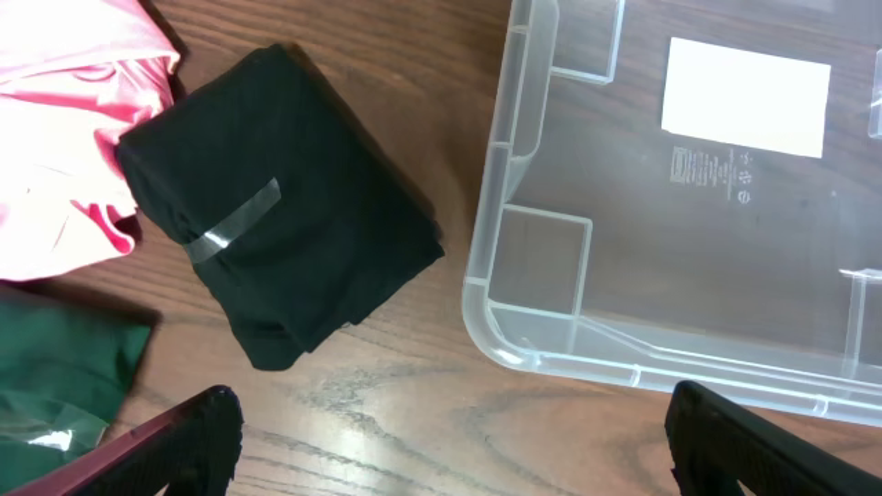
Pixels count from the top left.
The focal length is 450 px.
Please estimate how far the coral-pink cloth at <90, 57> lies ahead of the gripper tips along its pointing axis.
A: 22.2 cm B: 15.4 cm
A
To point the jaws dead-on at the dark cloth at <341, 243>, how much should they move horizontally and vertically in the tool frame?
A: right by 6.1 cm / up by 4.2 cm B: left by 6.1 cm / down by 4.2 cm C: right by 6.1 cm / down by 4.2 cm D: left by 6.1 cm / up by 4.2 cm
B
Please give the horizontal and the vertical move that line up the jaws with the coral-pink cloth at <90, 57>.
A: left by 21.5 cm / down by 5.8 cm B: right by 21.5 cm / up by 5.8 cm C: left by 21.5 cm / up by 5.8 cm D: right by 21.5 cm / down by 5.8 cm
C
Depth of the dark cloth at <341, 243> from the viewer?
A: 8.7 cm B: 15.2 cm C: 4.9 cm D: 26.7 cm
D
